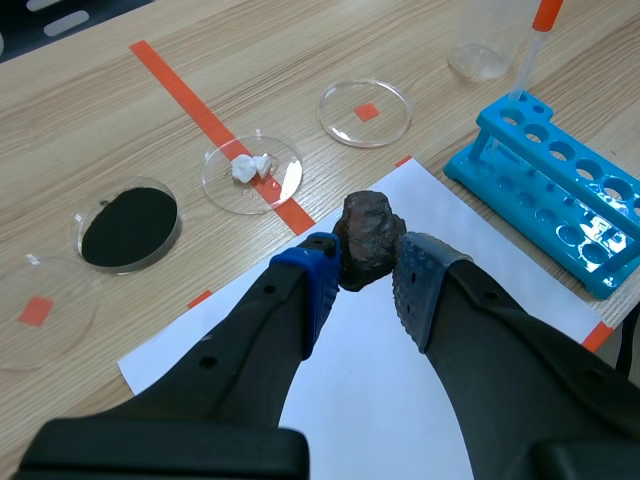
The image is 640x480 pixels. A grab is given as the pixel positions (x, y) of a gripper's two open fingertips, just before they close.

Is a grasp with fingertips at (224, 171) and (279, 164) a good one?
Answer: Yes

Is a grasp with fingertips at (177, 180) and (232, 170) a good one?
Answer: No

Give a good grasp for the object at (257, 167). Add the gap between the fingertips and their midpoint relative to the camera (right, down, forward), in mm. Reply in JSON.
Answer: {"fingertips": [[251, 152], [253, 193]], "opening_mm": 47, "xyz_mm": [-64, -67, 353]}

